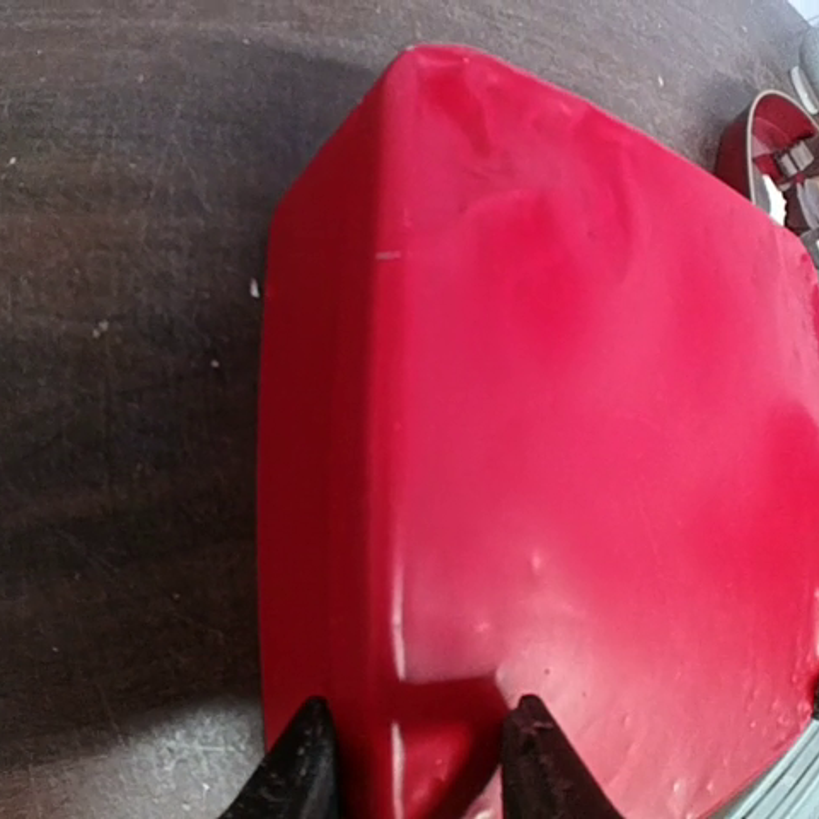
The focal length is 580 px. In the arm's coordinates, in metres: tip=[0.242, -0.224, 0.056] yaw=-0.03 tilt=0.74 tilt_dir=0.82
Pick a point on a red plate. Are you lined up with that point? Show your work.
Red plate: pixel (773, 123)
Where the gripper would land, going straight down: (421, 724)
Offset right in the picture: about 0.318 m
Offset up in the picture: about 0.295 m
Picture right, in the arm's axes = (cos(yaw), sin(yaw)) = (cos(-0.03), sin(-0.03)) = (1.000, -0.030)
Picture up, in the arm's axes = (-sin(yaw), cos(yaw)) = (0.030, 1.000)
Move = offset right * picture right + offset up * picture up = 0.318 * (1.000, -0.030) + 0.295 * (0.030, 1.000) = (0.327, 0.285) m
Goal = tip + move = (0.242, -0.224) + (0.327, 0.285) = (0.569, 0.061) m
Distance to move = sqrt(0.327^2 + 0.285^2) = 0.434 m
Lined up (within 0.02 m)? 0.434 >= 0.02, so no
